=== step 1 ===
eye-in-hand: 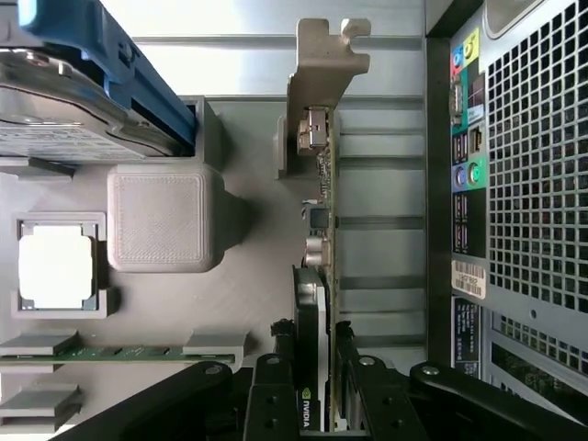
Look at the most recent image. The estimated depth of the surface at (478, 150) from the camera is 19.2 cm.
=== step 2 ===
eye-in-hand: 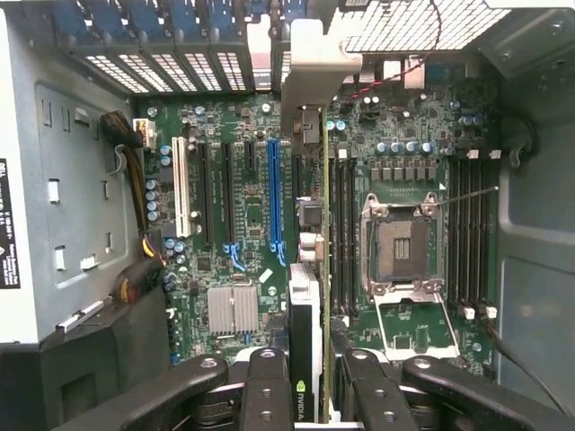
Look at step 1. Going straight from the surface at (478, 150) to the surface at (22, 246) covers 26.8 cm.
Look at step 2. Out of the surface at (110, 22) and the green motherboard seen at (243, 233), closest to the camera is the surface at (110, 22).
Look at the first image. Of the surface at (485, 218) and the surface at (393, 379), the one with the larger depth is the surface at (485, 218).
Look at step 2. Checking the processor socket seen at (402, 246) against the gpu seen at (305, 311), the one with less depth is the gpu.
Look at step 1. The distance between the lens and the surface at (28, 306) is 21.7 cm.
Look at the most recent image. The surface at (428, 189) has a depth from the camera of 32.4 cm.
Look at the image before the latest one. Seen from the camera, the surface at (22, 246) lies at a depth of 21.4 cm.
